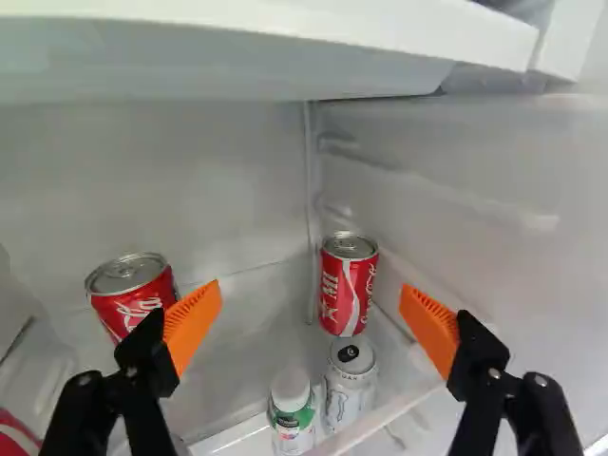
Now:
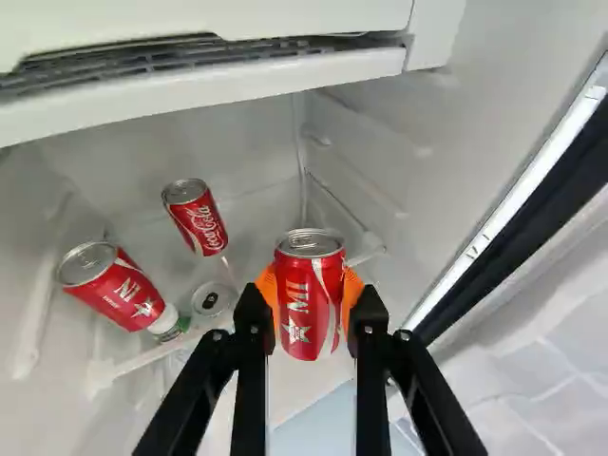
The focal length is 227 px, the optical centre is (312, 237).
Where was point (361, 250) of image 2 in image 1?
[404, 373]
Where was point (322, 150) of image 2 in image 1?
[342, 221]
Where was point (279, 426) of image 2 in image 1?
out of view
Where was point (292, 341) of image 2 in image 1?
moved
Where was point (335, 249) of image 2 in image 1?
moved
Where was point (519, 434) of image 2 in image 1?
out of view
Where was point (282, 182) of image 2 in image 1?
[287, 260]
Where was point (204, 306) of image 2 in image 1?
out of view
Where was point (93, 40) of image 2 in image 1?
out of view
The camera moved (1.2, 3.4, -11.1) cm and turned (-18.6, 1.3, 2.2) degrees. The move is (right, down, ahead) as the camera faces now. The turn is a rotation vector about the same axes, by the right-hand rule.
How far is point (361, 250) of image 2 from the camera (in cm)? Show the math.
Match in image 1: (404, 373)
Lens distortion: small
Corrected for the turn = (404, 373) rotated by (18.6, -1.3, -2.2) degrees = (391, 283)
Shift in y = 283 − 250 = 33 px
Pixels from centre = 283 − 237 = 46 px
Depth = (focal length × move down − pixels from centre × move ahead) ÷ shift = (227 × 3.4 − 46 × (-11.1)) ÷ 33 = (771.8 − (-510.6)) ÷ 33 = 1282.4 ÷ 33 = 38.9 cm
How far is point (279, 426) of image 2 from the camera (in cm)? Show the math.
Match in image 1: out of view, so can't triangulate
Estimated depth ≈ 51.1 cm
